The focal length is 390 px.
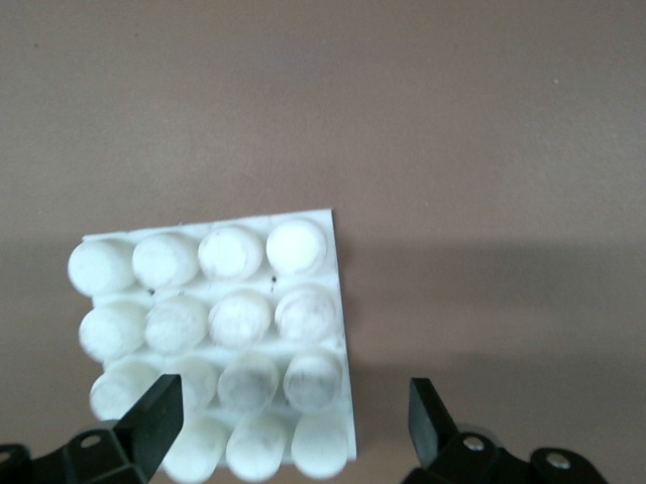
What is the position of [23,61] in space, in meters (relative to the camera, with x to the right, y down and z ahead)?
(-0.153, -0.093, 0.197)

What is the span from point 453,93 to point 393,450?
181 millimetres

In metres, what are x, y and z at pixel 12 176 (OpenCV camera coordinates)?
(-0.164, -0.035, 0.202)

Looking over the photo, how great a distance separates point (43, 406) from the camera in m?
0.213

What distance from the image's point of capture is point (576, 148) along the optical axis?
0.181 metres

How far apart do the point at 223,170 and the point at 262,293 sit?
0.212 ft

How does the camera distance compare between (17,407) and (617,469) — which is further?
(17,407)

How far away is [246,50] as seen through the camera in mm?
188

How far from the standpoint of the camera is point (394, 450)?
0.660ft

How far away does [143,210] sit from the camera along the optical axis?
0.654 ft

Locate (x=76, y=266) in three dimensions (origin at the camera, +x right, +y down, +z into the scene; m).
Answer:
(-0.118, 0.011, 0.183)

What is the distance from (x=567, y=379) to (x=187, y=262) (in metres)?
0.194

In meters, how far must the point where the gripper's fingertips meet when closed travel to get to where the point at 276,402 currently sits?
0.049

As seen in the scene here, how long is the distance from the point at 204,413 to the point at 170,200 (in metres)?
0.113

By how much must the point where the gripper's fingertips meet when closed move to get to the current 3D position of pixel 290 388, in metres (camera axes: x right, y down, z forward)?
(-0.006, 0.009, 0.020)

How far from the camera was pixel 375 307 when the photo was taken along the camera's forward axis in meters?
0.195

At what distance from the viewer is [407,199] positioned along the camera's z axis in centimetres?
18.9

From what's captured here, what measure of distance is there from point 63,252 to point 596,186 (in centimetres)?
26.9

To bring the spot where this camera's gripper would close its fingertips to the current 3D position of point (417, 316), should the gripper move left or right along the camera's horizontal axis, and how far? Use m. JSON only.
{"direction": "right", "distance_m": 0.056}

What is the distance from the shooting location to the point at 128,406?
0.625 ft

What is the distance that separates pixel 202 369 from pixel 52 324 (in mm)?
88

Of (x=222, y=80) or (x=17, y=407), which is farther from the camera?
(x=17, y=407)

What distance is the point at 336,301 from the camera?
0.193 metres

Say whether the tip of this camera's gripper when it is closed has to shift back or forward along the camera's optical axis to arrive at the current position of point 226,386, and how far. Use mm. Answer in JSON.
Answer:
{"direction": "forward", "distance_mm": 24}

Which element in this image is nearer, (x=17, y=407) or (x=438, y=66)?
(x=438, y=66)
